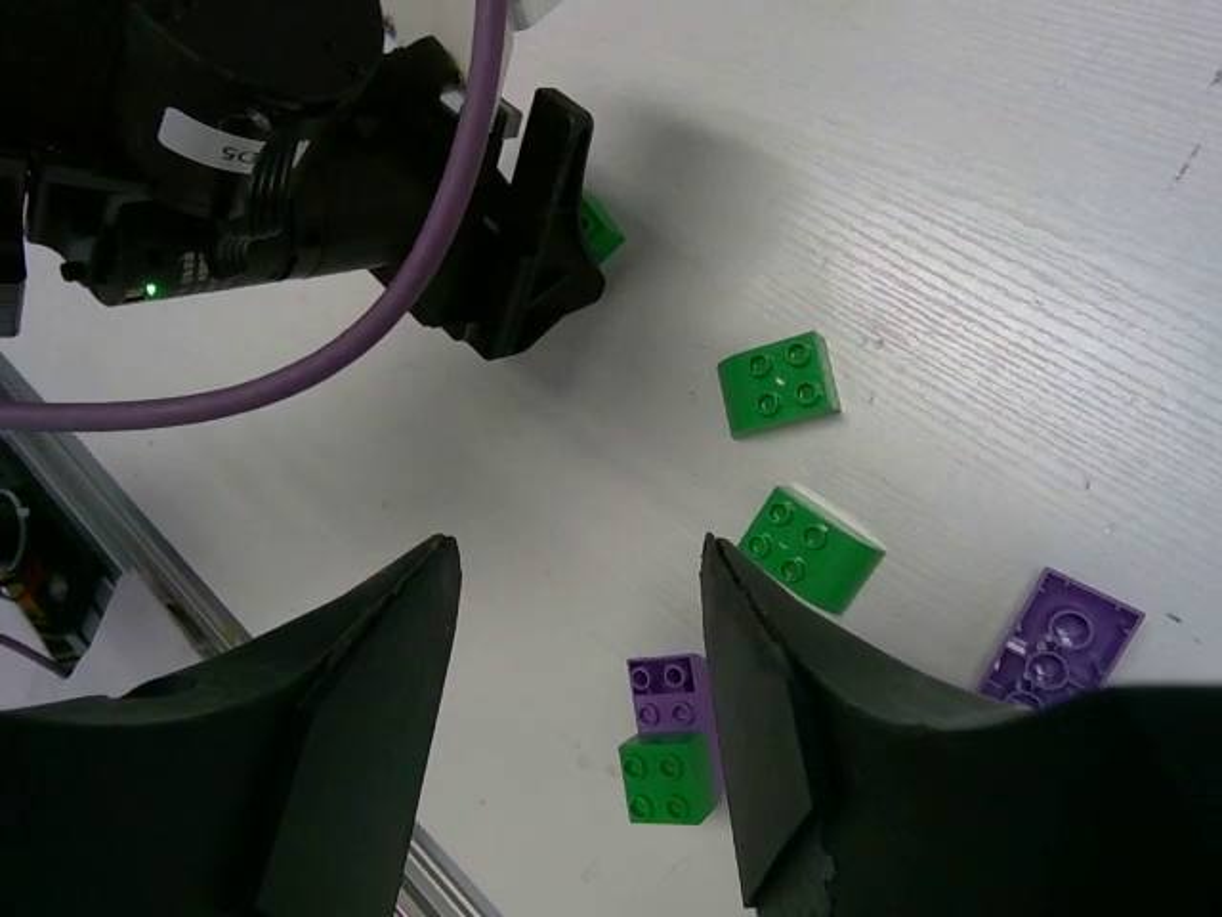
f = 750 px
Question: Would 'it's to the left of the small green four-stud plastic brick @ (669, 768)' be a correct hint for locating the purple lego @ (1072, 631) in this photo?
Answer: no

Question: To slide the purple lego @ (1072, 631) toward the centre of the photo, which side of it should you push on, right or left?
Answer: right

